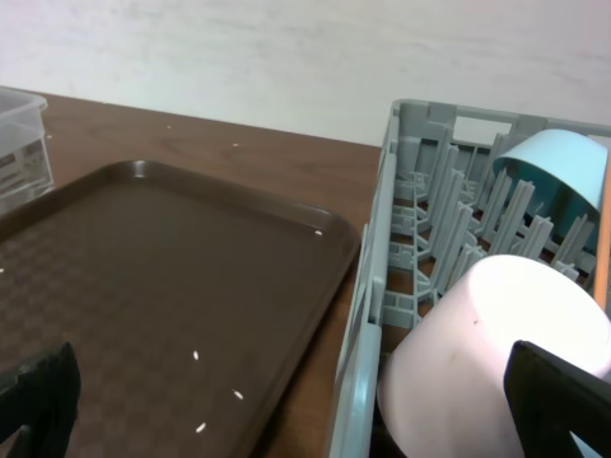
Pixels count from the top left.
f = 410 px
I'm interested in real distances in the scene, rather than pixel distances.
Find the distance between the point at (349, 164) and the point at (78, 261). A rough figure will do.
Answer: 0.34 meters or so.
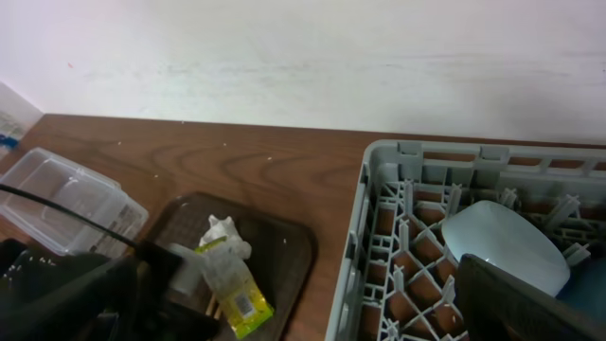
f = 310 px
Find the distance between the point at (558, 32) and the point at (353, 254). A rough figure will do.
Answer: 0.32 meters or so.
